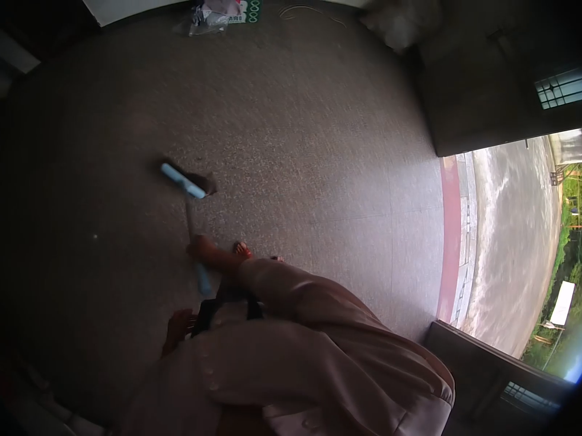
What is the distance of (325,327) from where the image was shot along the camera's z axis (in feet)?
0.83

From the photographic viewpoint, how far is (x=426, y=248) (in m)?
1.57

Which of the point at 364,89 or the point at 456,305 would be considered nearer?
the point at 364,89

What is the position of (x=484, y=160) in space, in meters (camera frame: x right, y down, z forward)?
(2.388, -0.646, 1.898)

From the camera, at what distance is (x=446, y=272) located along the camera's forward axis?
166.9 centimetres

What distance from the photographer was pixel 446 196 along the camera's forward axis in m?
1.61

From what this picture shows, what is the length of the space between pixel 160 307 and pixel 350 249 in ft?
4.31

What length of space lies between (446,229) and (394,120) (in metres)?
1.03

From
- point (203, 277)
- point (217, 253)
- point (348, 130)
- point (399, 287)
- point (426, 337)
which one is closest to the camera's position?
point (203, 277)

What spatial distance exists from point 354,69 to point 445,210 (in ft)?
4.54

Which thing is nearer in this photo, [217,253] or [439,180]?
[217,253]

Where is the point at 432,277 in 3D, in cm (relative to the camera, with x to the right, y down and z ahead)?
(123.8, 53.3, 163.2)

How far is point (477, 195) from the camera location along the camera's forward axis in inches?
72.49

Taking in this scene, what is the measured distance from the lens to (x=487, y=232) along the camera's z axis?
1997mm

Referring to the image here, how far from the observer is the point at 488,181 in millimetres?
1911

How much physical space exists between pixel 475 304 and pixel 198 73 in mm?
3857

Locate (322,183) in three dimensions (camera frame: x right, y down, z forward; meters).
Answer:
(0.194, -0.211, 1.353)

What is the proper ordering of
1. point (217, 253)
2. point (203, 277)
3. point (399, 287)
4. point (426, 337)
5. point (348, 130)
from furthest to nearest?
point (426, 337)
point (399, 287)
point (348, 130)
point (217, 253)
point (203, 277)

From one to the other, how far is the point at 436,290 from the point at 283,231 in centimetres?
154.4

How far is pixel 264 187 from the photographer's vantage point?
1284 millimetres

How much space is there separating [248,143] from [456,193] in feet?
5.99

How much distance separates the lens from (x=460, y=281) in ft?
5.76

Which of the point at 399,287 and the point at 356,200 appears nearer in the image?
the point at 356,200
